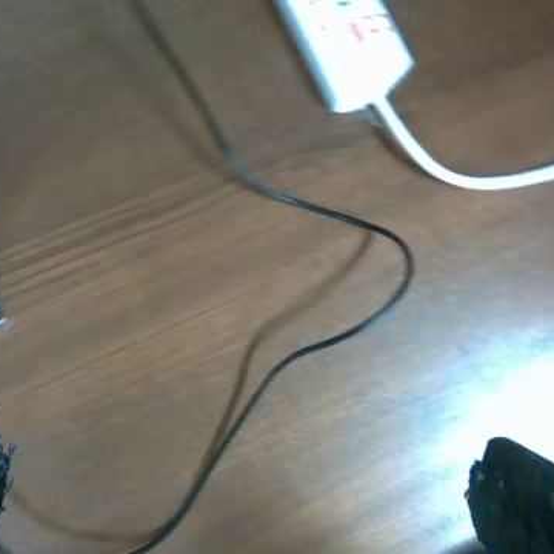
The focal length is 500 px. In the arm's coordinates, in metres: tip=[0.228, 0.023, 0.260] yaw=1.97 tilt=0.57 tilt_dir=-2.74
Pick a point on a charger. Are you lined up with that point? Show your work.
Charger: pixel (345, 31)
Going straight down, the gripper lands at: (244, 375)
Gap right in the picture ≈ 0.073 m
Gap up in the picture ≈ 0.253 m
Picture right, in the arm's axes = (cos(yaw), sin(yaw)) = (cos(1.97), sin(1.97)) = (-0.389, 0.921)
Picture up, in the arm's axes = (-sin(yaw), cos(yaw)) = (-0.921, -0.389)
Move = gap right * picture right + gap up * picture up = 0.073 * (-0.389, 0.921) + 0.253 * (-0.921, -0.389) = (-0.261, -0.031) m
Goal = tip + move = (0.228, 0.023) + (-0.261, -0.031) = (-0.033, -0.008) m
Length of the move = sqrt((-0.261)^2 + (-0.031)^2) = 0.263 m
Lined up (within 0.02 m)? 0.263 >= 0.02, so no
